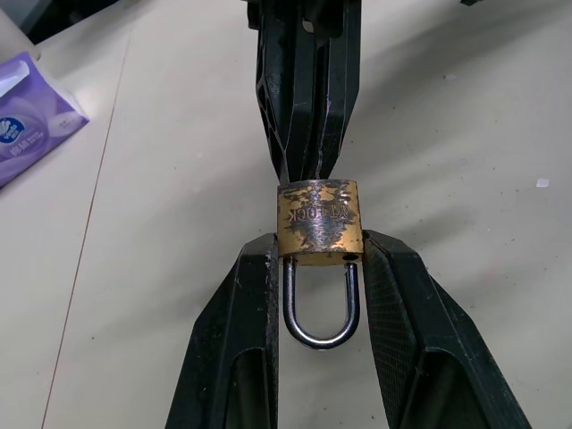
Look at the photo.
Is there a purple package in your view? Yes, there is.
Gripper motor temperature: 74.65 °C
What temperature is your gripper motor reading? 74.65 °C
How far apart are the spot at (78, 294) and the spot at (70, 259) in real space, point to point, in cm? 4 cm
Is the distance from the camera to the spot at (461, 68) smaller than the distance from the camera to the brass padlock seen at (319, 222)? True or false? false
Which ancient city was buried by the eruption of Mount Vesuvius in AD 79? Pompeii
how far apart the spot at (503, 399) and the brass padlock seen at (319, 222)
I need it in cm. 5 cm
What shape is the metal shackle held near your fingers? The shackle is U-shaped.
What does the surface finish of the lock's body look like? Worn and scratched, with dark patches
